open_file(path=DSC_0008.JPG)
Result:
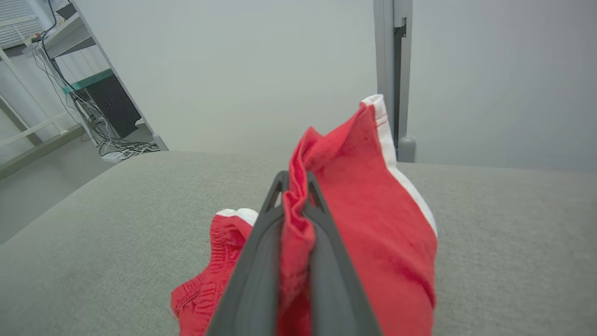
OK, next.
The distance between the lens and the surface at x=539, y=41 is 14.3 in.
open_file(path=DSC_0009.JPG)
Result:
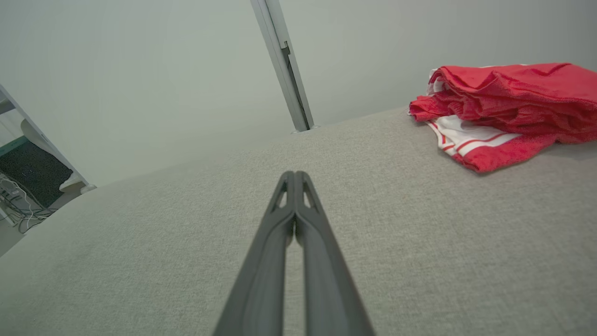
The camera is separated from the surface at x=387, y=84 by 25.9 in.
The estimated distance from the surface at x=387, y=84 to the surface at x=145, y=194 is 25.8 in.
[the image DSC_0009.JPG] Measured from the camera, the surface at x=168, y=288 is 8.6 in away.
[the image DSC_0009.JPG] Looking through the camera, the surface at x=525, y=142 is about 8.7 in away.
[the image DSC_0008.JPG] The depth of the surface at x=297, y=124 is 27.1 in.
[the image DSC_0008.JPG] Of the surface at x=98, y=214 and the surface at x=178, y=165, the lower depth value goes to the surface at x=98, y=214.
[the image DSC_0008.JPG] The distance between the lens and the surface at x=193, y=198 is 13.5 in.
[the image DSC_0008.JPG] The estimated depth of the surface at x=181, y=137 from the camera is 39.6 in.
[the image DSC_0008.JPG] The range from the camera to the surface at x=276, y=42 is 22.2 in.
